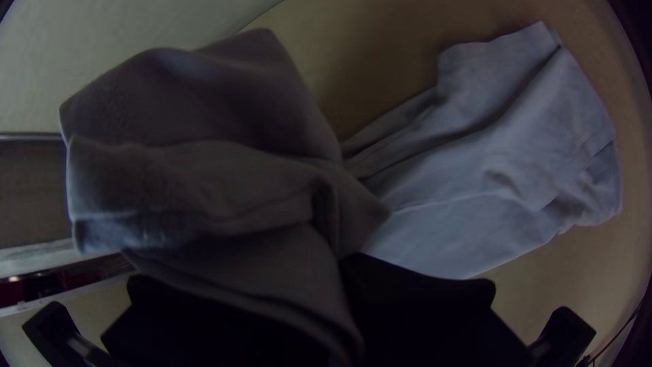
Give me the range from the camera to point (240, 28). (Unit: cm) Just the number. 30.3
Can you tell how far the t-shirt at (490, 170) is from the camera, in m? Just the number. 0.173
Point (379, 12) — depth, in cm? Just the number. 22.3
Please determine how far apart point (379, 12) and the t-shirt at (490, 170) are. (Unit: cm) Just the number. 22.3
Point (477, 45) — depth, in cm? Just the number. 17.6
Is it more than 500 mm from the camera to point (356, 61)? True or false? false
